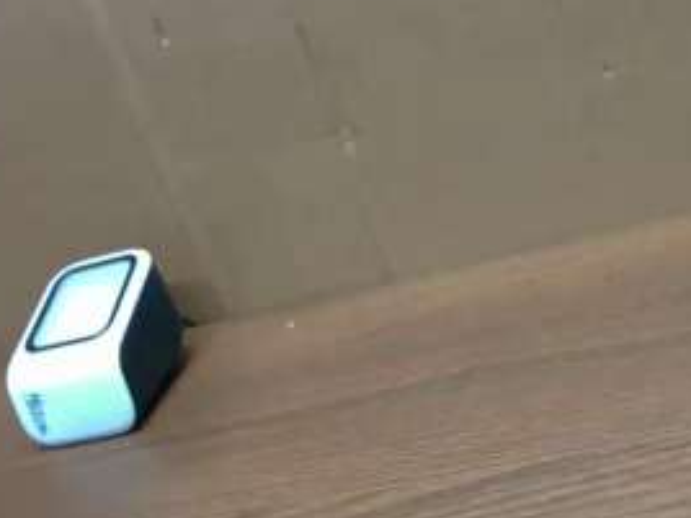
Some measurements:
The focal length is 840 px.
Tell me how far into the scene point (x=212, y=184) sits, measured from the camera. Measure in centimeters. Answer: 66.5 cm
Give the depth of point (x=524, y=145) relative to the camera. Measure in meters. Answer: 0.594 m
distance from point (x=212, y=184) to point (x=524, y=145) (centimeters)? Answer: 24.1 cm
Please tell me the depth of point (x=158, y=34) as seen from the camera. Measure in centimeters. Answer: 62.3 cm
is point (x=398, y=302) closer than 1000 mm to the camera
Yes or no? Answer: yes
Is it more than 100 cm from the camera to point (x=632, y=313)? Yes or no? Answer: no
